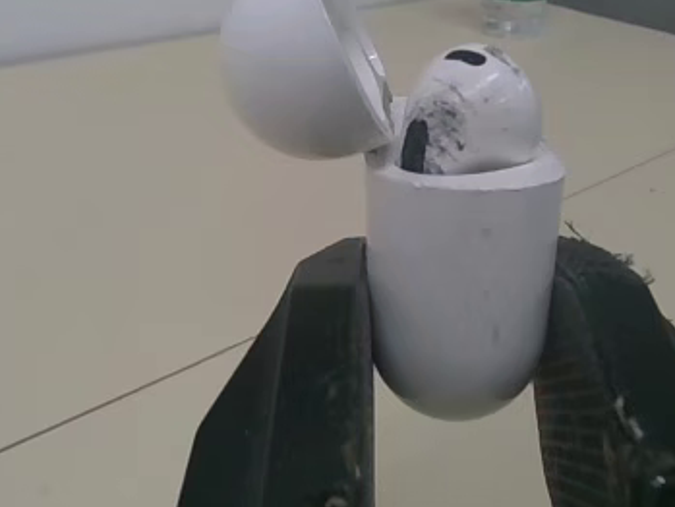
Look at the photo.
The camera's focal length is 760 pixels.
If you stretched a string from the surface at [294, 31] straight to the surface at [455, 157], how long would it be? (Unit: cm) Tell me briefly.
Roughly 2.0 cm in a straight line.

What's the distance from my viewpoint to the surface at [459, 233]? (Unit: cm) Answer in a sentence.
I'd say 7.3 cm.

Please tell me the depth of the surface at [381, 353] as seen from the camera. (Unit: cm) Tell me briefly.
Somewhere near 8.4 cm.

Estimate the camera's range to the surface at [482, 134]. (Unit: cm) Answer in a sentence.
I'd estimate 7.2 cm.

